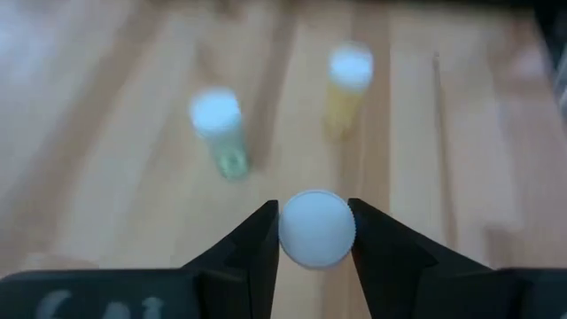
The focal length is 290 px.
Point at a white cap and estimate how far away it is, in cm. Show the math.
Position in the image: (317, 227)
Endpoints: (317, 190), (317, 268)
Span in pixels = 268 - 190 = 78 px
Physical span: about 2.5 cm
Depth = focal length * physical span / span in pixels = 290 * 2.5 / 78 = 9.3 cm
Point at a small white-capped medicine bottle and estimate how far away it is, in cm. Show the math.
Position in the image: (213, 111)
Endpoints: (204, 140), (241, 127)
Span in pixels = sqrt((241 - 204)^2 + (140 - 127)^2) = 39 px
Physical span: about 2.3 cm
Depth = focal length * physical span / span in pixels = 290 * 2.3 / 39 = 17.1 cm
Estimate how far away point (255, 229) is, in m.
0.079
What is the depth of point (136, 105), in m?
0.234
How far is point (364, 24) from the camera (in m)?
0.283
